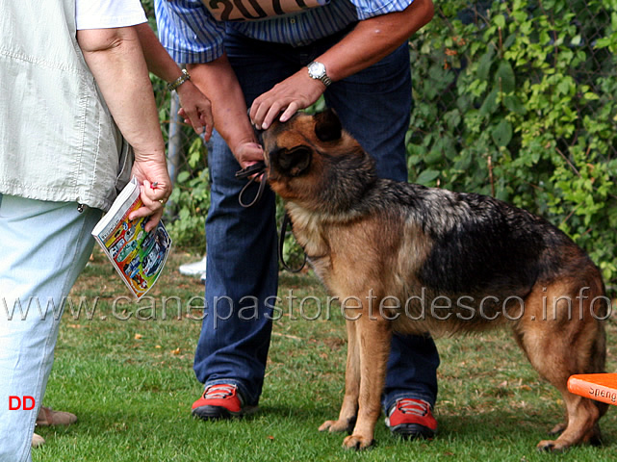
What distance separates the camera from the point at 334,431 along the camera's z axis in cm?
715

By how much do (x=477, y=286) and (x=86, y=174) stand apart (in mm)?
2973

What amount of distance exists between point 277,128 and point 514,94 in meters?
6.73

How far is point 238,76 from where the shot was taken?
299 inches

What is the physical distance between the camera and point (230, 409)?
741 cm

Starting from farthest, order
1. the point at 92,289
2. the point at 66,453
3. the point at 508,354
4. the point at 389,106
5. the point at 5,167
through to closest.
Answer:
the point at 92,289 > the point at 508,354 > the point at 389,106 > the point at 66,453 > the point at 5,167

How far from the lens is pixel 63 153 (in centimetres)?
436

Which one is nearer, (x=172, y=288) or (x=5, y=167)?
(x=5, y=167)

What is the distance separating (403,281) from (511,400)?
1.87 m

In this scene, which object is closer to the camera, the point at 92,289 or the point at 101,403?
the point at 101,403

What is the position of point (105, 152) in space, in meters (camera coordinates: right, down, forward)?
(-0.59, -0.23, 4.55)

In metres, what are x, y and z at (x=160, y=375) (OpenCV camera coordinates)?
(-0.84, 0.82, 8.84)

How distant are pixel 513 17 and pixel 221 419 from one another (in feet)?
21.5

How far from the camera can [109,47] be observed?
14.4 ft

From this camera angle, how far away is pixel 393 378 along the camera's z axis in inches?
294

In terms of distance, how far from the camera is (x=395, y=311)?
6.82 meters

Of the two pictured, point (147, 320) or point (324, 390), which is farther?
point (147, 320)

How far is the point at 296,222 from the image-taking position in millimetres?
6973

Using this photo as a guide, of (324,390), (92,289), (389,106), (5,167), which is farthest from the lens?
(92,289)

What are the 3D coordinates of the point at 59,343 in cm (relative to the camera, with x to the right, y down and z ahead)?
(-162, 73, 1014)

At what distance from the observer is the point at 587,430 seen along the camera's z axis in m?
6.88

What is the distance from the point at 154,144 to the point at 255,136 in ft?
7.94

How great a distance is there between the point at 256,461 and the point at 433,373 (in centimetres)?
160
